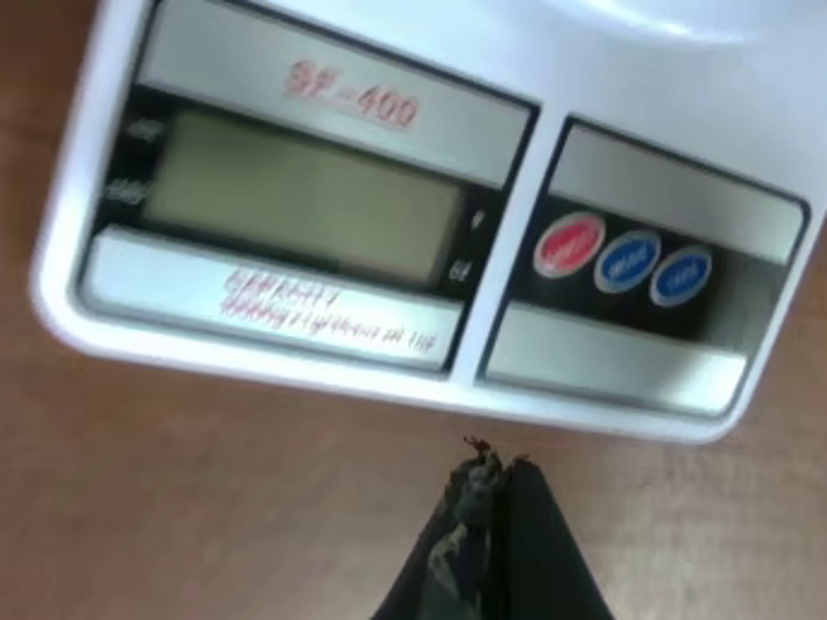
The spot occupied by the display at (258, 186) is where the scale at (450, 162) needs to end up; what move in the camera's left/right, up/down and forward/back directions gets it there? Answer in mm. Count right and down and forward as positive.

[-31, 5, -12]

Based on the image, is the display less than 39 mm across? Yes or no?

Yes.

